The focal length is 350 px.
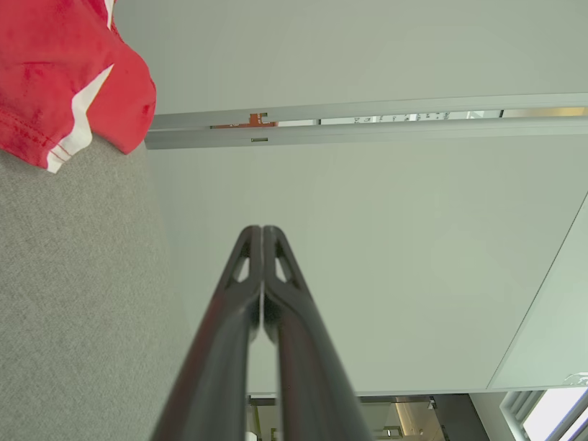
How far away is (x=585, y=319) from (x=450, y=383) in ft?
1.43

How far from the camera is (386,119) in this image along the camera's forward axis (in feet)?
2.37

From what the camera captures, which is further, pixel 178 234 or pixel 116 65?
pixel 178 234

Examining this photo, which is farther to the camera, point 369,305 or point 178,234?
point 369,305

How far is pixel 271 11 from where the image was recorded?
1.958ft

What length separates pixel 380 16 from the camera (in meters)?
0.61

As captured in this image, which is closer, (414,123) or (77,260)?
(77,260)

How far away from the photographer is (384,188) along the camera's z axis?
81.2cm

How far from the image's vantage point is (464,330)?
1.09 metres

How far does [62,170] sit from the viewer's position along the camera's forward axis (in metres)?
0.22

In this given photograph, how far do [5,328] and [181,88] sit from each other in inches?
23.29

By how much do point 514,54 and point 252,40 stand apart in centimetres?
46.9

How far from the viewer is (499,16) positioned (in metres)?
0.62

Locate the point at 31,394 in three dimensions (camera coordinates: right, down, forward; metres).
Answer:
(-0.151, 0.102, 0.183)

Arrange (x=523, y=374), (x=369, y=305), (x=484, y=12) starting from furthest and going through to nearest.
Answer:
(x=523, y=374), (x=369, y=305), (x=484, y=12)

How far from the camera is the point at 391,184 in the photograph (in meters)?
0.81

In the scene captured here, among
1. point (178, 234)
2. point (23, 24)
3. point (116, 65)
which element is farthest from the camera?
point (178, 234)

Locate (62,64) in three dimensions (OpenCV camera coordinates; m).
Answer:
(-0.124, -0.085, 0.172)

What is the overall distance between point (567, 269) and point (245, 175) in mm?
863

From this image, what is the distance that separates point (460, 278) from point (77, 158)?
38.20 inches

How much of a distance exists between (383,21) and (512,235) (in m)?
0.60

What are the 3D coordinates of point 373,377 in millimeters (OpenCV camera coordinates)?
(266, 525, 1210)

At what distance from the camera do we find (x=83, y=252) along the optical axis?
0.781 feet
